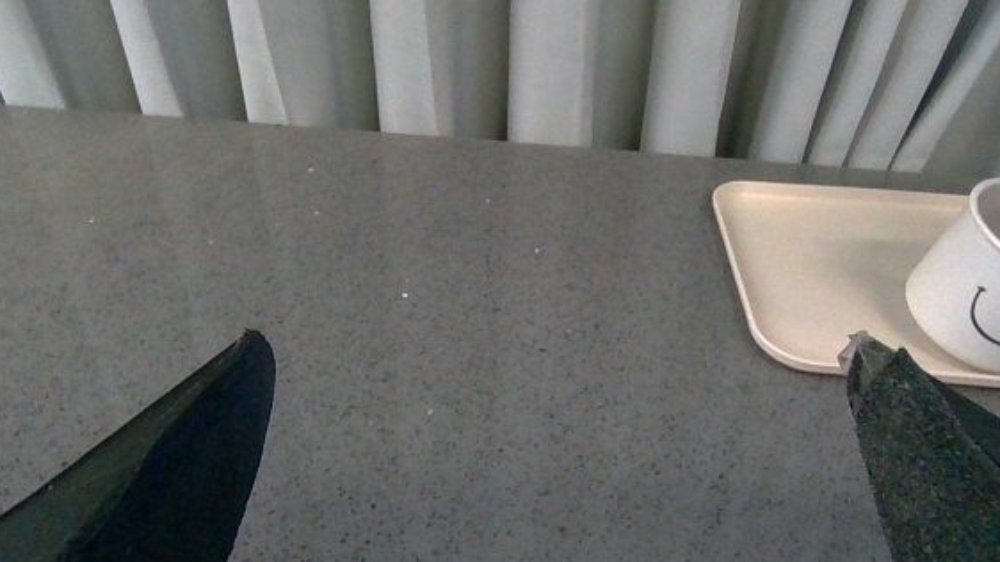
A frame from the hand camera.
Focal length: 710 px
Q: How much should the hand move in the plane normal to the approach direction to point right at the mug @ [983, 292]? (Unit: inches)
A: Right 11.2 in; down 7.1 in.
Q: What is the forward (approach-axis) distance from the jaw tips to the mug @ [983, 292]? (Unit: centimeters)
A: 25.9 cm.
